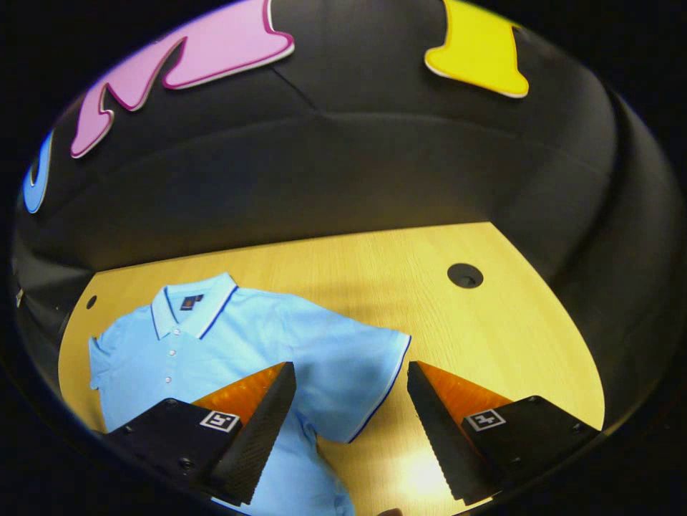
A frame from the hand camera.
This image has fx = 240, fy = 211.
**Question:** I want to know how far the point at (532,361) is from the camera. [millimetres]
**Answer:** approx. 170 mm

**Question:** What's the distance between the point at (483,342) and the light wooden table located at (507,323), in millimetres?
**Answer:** approx. 49 mm

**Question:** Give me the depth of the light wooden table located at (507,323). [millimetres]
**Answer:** approx. 222 mm

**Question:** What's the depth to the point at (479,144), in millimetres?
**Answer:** approx. 248 mm

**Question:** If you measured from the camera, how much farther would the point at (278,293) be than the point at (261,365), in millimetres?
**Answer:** approx. 88 mm

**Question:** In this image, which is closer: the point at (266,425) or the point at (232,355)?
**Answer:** the point at (266,425)

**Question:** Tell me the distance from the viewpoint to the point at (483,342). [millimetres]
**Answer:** approx. 211 mm

